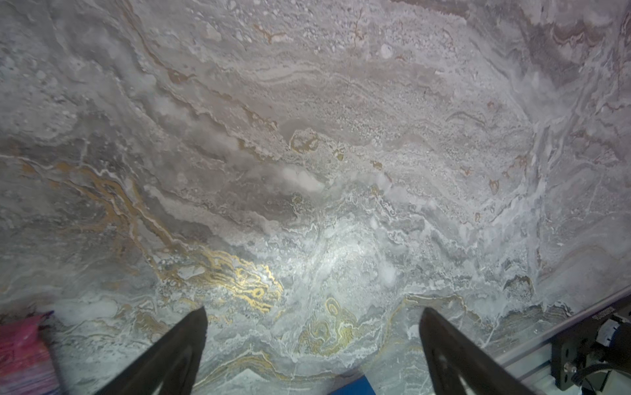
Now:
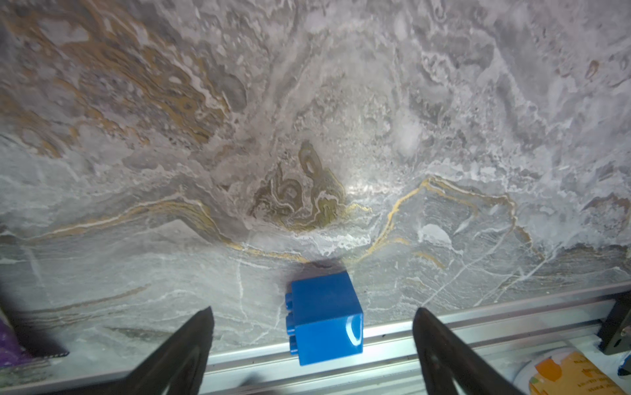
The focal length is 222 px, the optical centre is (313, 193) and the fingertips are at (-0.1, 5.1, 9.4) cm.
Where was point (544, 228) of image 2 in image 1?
[485, 308]
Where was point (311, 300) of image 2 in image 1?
out of view
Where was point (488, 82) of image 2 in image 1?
[426, 236]
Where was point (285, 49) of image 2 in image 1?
[314, 249]
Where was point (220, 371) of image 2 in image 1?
out of view
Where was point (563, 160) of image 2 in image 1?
[481, 264]
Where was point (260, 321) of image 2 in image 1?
out of view
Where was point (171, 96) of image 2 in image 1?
[248, 290]
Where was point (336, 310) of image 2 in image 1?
out of view
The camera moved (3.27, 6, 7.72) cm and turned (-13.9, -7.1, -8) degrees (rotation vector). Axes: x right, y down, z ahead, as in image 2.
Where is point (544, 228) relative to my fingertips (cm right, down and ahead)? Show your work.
In image 1: (485, 308)
Lens distortion: small, but non-square pixels can throw off triangulation
Depth by eye ≈ 16.3 cm
Right of the camera ≈ 17.0 cm
Down from the camera ≈ 2.4 cm
Offset = (right, down, depth) - fingertips = (17.0, 2.4, 16.3) - (-0.1, 5.1, 9.4) = (17.1, -2.7, 6.9) cm
Would the fingertips close on that exact spot? no
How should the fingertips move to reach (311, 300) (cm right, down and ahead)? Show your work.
In image 1: out of view, so can't triangulate
Depth by eye ≈ 13.3 cm
Right of the camera ≈ -0.1 cm
Down from the camera ≈ 6.0 cm
Offset = (right, down, depth) - fingertips = (-0.1, 6.0, 13.3) - (-0.1, 5.1, 9.4) = (0.0, 0.9, 3.9) cm
Would the fingertips close on that exact spot? no
